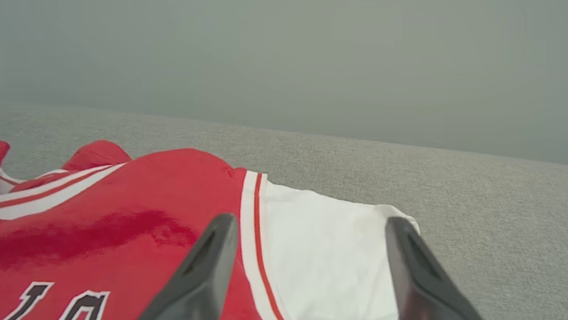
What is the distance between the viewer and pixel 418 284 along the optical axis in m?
0.078

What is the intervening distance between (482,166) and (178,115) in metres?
0.498

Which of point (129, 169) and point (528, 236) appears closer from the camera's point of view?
point (129, 169)

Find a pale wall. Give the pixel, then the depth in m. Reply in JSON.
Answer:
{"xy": [298, 17], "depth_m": 0.549}

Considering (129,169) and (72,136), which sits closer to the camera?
(129,169)

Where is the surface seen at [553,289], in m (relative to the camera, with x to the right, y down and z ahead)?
(0.171, 0.082, 0.224)

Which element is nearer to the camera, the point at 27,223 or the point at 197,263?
the point at 197,263

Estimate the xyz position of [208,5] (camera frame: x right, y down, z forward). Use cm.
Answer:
(-10.9, -22.3, 56.6)

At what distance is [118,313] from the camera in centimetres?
16.0

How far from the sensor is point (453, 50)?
52.8cm

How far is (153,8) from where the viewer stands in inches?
23.02

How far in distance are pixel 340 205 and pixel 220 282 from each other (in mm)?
197

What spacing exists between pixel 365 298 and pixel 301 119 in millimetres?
450

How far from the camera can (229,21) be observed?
1.871 feet

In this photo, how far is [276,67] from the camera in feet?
1.943

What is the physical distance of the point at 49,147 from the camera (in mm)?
333

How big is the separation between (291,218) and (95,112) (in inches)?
11.18

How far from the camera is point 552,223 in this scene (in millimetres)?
285
